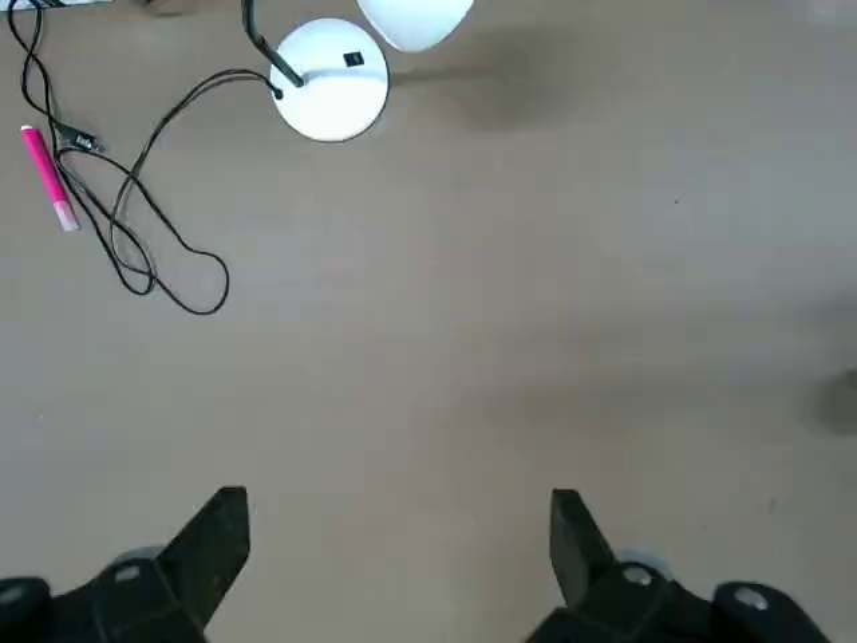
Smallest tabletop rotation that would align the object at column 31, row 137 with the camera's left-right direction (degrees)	70 degrees
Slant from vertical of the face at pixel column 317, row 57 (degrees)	88 degrees
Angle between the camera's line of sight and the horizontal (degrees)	86 degrees
